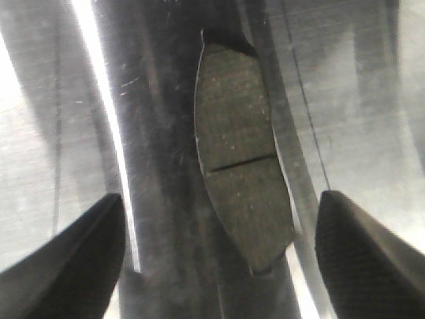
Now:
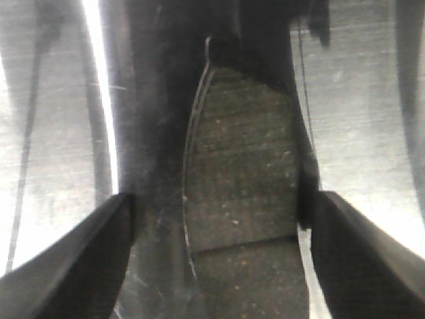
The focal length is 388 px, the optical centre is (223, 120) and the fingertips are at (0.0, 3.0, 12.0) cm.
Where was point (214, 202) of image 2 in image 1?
[217, 135]
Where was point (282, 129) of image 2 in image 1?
[256, 81]
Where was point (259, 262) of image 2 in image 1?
[251, 175]
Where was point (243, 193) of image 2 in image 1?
[235, 127]
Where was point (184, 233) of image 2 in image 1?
[199, 164]
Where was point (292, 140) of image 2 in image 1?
[263, 88]
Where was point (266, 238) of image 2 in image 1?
[254, 158]
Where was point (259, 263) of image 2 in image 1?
[252, 175]
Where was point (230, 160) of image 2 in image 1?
[224, 105]
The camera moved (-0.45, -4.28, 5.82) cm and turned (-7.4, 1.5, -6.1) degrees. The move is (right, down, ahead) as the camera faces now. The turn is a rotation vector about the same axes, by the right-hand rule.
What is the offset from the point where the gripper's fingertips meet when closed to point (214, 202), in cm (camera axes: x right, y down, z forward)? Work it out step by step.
Match in image 1: (217, 135)
Lens distortion: small
With the camera's turn undone = (217, 135) rotated by (7.4, -1.5, 6.1) degrees = (208, 84)
Shift in y = 84 - 202 = -118 px
Pixels from centre = 84 - 120 = -36 px
Depth = (focal length × move down - pixels from centre × move ahead) / shift = (388 × (-4.28) - (-36) × 5.82) / (-118) = (-1660.64 - (-209.52)) / (-118) = -1451.12 / (-118) = 12.3 cm
Right of the camera = (x - centre x) × depth / focal length = (214 - 223) × 12.3 / 388 = -0.3 cm
Down from the camera = (y - centre y) × depth / focal length = (202 - 120) × 12.3 / 388 = 2.6 cm
From the fingertips = (right, down, depth) - fingertips = (-0.3, 2.6, 12.3) - (0.0, 3.0, 12.0) = (-0.3, -0.4, 0.3) cm
Between the fingers? yes
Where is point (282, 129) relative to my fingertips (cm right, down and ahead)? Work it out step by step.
Match in image 1: (256, 81)
Lens distortion: small
With the camera's turn undone = (256, 81) rotated by (7.4, -1.5, 6.1) degrees = (253, 33)
Shift in y = 33 - 129 = -96 px
Pixels from centre = 33 - 120 = -87 px
Depth = (focal length × move down - pixels from centre × move ahead) / shift = (388 × (-4.28) - (-87) × 5.82) / (-96) = (-1660.64 - (-506.34)) / (-96) = -1154.3 / (-96) = 12.0 cm
Right of the camera = (x - centre x) × depth / focal length = (282 - 223) × 12.0 / 388 = 1.8 cm
Down from the camera = (y - centre y) × depth / focal length = (129 - 120) × 12.0 / 388 = 0.3 cm
From the fingertips = (right, down, depth) - fingertips = (1.8, 0.3, 12.0) - (0.0, 3.0, 12.0) = (1.8, -2.7, 0.0) cm
Between the fingers? no
